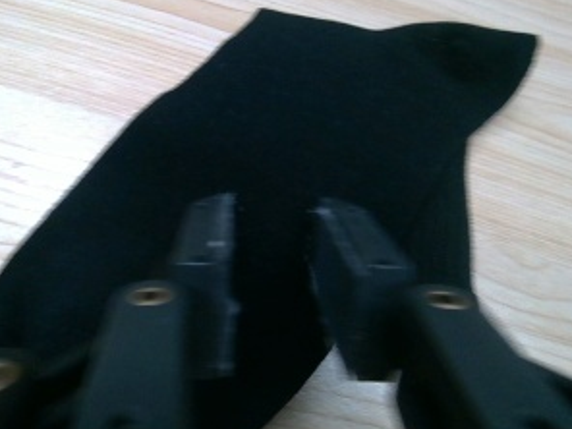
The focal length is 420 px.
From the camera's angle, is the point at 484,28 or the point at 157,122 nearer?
the point at 157,122

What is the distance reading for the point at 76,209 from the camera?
9.9cm

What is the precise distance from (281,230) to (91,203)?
48mm

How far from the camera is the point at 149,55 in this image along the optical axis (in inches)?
5.79

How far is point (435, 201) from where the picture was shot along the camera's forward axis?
0.124 metres

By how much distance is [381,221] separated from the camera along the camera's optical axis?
11.6 cm

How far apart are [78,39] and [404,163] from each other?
12.1 centimetres

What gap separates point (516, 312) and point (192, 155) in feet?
0.336

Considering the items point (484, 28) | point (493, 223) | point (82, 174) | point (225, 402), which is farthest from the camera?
point (484, 28)

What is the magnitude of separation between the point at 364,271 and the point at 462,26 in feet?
0.461

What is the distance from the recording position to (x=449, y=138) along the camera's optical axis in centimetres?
14.0

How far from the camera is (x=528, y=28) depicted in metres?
0.188

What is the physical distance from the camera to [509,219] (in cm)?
14.1

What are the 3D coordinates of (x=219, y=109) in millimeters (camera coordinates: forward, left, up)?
(125, 20, 32)

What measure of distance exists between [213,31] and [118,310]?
0.126m

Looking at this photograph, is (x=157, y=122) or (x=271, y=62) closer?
(x=157, y=122)

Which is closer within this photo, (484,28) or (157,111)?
(157,111)

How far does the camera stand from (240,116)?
125 millimetres

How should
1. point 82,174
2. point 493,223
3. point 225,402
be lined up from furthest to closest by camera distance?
point 493,223 > point 82,174 > point 225,402

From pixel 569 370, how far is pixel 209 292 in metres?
0.106

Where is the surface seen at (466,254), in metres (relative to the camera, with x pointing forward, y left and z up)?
(0.120, -0.049, -0.011)

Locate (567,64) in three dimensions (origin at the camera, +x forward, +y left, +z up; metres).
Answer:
(0.181, -0.111, 0.060)

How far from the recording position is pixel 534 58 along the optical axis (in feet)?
0.572
